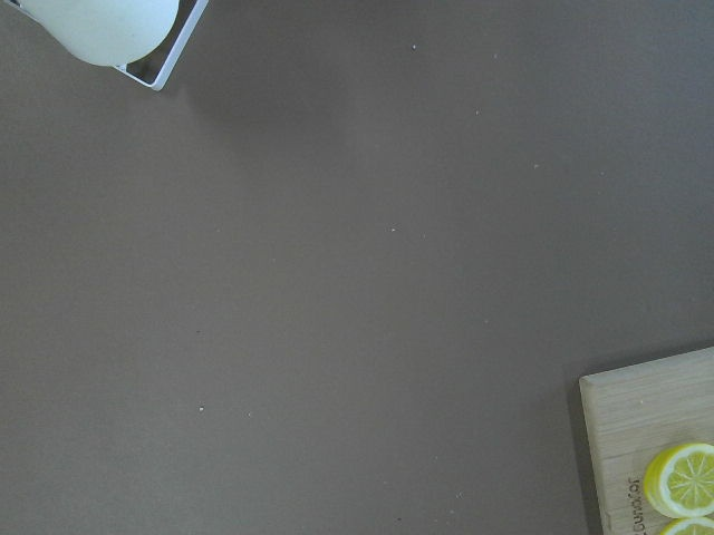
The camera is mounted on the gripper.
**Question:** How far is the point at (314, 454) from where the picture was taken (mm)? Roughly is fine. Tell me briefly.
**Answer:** The depth at the point at (314, 454) is 416 mm.

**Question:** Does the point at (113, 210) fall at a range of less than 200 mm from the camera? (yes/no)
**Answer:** no

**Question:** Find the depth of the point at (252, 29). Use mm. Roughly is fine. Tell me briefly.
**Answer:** The point at (252, 29) sits 374 mm from the camera.

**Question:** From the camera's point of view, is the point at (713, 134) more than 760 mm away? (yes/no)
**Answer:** no

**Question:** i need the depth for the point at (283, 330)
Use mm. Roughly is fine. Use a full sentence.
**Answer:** The range from the camera to the point at (283, 330) is 402 mm.

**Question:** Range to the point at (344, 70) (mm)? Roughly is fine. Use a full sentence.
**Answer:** The point at (344, 70) has a depth from the camera of 379 mm.

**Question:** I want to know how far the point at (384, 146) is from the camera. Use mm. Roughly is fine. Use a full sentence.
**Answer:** Relative to the camera, the point at (384, 146) sits at a depth of 387 mm.

